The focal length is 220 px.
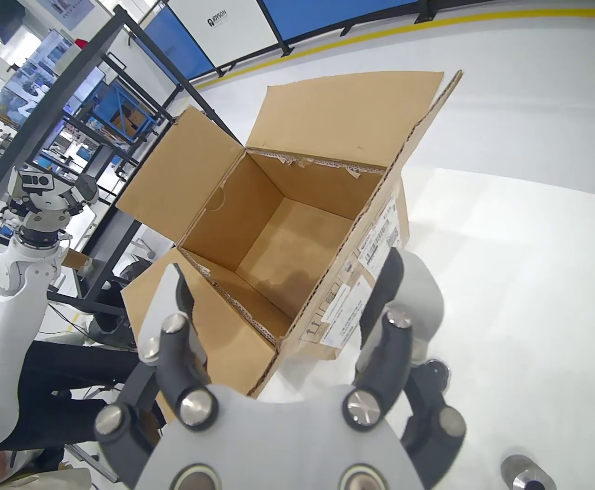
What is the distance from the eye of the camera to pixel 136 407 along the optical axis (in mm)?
70

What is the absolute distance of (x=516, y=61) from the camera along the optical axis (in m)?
1.08

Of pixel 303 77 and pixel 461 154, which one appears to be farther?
pixel 303 77

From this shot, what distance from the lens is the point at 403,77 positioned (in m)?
0.26

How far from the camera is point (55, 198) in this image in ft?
1.27

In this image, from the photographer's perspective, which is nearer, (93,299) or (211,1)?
(93,299)

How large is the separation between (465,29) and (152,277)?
2.30 meters

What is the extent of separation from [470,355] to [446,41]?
2.08 metres

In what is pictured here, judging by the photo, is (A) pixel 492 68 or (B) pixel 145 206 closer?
(B) pixel 145 206

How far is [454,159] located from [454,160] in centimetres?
1.1

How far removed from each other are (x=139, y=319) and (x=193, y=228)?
16.8 centimetres

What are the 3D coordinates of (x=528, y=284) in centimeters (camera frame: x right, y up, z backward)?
(29.8, -5.3, -26.3)

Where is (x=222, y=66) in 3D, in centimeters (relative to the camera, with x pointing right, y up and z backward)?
(-102.8, 259.1, -316.1)

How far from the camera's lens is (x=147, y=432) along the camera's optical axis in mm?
66

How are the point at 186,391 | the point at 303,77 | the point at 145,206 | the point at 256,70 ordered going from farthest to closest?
the point at 256,70 > the point at 303,77 > the point at 145,206 > the point at 186,391

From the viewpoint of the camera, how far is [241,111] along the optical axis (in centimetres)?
236.1

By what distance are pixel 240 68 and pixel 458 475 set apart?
400.6cm

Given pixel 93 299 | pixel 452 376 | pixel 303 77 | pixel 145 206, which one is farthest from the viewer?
pixel 303 77

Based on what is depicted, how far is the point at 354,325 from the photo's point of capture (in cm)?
34.5

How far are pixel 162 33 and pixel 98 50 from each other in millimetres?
3794

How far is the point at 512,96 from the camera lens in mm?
1028

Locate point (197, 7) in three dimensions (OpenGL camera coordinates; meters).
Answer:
(-1.132, 2.808, -2.420)

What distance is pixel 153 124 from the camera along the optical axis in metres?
3.14
